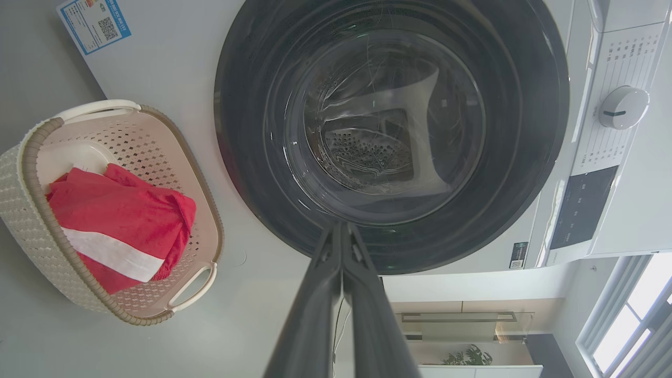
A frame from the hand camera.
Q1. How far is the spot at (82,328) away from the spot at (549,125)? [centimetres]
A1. 67.7cm

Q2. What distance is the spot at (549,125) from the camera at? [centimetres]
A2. 29.3cm

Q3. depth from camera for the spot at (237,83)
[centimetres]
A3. 32.4cm

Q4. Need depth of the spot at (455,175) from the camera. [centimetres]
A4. 38.4cm

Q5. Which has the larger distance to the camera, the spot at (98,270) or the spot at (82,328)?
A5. the spot at (82,328)

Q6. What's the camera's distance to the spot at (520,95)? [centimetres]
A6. 29.4cm

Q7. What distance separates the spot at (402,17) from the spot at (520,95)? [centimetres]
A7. 16.4cm

